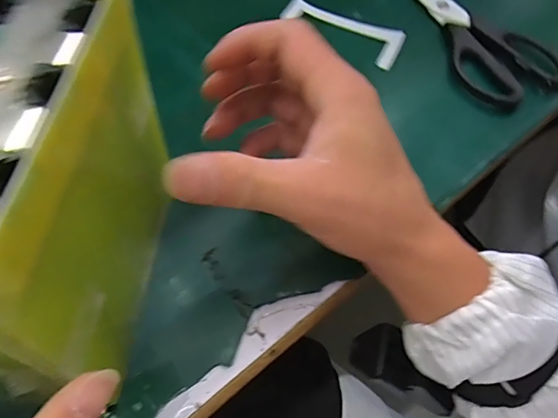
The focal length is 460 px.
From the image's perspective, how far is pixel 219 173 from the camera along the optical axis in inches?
7.11

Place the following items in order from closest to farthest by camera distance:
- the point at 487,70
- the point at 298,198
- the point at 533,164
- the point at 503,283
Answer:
the point at 298,198
the point at 503,283
the point at 487,70
the point at 533,164

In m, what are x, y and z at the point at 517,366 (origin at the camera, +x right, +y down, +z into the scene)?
(0.112, 0.074, 0.218)

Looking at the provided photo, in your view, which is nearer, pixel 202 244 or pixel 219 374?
pixel 219 374

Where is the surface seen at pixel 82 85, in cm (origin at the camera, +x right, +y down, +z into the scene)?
(-6.6, -4.1, 15.5)

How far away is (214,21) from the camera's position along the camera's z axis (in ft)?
1.29

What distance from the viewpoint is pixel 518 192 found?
59.7 centimetres

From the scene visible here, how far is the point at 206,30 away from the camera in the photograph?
0.39 m

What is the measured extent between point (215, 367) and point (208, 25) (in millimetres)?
283

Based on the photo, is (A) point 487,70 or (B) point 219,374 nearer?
(B) point 219,374

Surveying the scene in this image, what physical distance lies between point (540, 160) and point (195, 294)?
49.0 centimetres

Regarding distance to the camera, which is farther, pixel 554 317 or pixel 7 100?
pixel 554 317

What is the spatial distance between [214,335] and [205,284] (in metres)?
0.03

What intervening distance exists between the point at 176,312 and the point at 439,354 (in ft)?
0.45

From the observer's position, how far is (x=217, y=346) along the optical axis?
0.809 feet

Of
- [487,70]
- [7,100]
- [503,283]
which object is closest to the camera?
[7,100]

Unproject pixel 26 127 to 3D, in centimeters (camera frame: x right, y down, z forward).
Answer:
(-7.3, -2.3, 13.3)

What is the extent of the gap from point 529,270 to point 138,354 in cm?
20.1

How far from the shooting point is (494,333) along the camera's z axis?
20.9cm

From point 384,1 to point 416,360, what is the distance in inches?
12.24

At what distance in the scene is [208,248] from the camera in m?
0.28

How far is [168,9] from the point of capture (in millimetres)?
399

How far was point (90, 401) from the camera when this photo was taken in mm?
158
